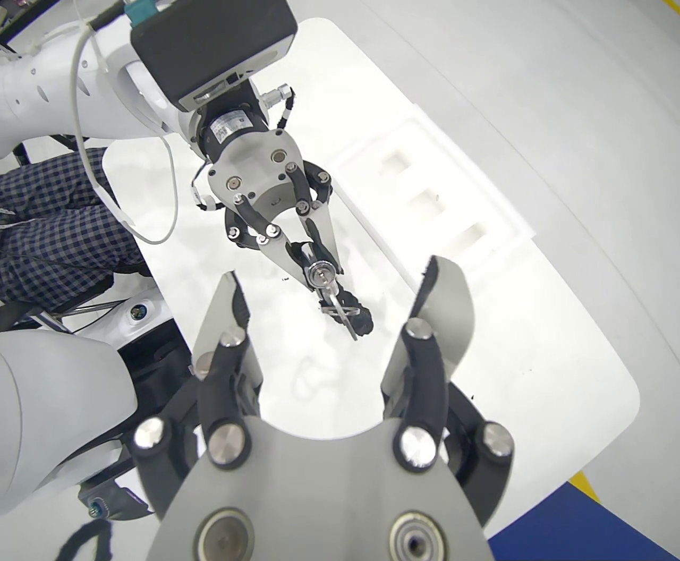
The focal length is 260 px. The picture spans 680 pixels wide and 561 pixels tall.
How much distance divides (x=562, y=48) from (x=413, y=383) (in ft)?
6.75

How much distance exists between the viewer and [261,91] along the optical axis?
0.52 meters

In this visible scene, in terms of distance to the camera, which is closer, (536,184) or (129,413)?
(129,413)

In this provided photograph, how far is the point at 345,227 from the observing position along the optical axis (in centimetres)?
45.7

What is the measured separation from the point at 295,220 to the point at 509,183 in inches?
43.17

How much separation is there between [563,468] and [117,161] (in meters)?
1.01

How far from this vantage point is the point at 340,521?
47mm

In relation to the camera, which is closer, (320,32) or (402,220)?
(402,220)

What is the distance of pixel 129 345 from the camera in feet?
2.34

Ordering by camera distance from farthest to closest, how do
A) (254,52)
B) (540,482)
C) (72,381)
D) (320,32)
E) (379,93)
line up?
(320,32) > (379,93) > (540,482) > (72,381) > (254,52)

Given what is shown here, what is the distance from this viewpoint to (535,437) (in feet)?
1.24

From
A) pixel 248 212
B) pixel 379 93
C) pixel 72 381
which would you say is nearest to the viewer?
pixel 248 212

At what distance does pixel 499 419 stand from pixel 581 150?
138.3 cm

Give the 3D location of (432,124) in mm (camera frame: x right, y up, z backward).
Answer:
(179, 263, -439)

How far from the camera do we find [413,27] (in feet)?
4.22

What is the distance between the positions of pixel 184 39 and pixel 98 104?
208mm

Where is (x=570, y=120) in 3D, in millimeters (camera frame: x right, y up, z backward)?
(1152, 727, -1106)

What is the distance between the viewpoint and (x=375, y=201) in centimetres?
42.6

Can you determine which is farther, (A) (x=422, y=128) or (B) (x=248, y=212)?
(A) (x=422, y=128)

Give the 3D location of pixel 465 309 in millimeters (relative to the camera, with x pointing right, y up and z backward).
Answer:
(46, -13, -86)

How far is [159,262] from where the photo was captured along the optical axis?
0.47 metres

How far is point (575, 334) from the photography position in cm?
39.8
